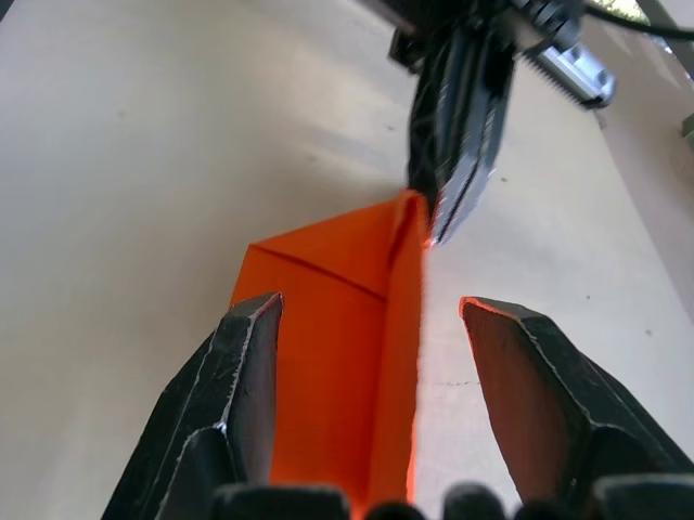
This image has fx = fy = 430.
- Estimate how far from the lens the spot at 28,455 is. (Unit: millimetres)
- Roughly 90 mm.
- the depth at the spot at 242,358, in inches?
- I'd say 2.7 in.
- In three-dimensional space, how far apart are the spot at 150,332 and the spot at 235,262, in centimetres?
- Looks like 3.3 cm.
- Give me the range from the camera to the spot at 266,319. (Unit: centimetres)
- About 8.6 cm.
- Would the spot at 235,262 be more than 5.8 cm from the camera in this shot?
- yes
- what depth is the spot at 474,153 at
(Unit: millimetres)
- Estimated at 134 mm.
